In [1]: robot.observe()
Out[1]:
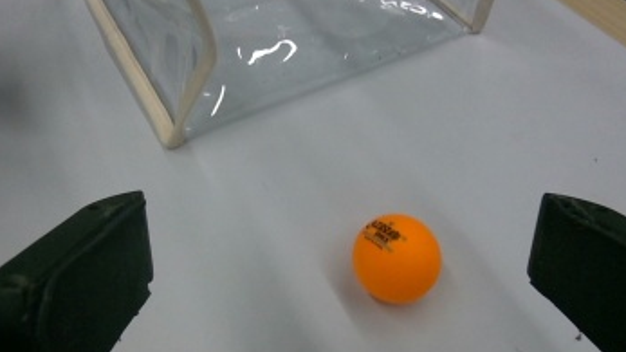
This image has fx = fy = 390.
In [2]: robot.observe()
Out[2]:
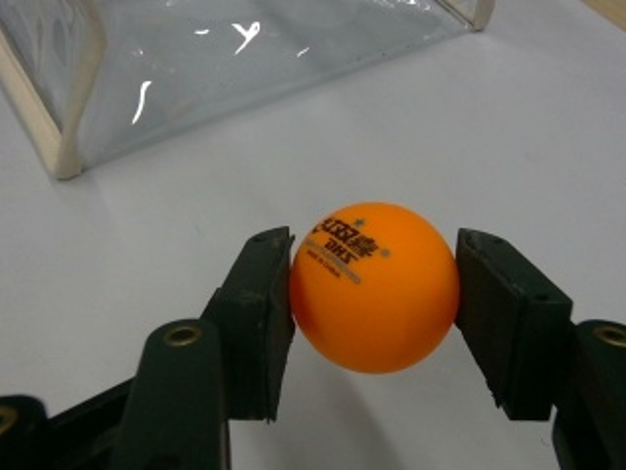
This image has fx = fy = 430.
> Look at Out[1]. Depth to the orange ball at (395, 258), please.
16.1 centimetres
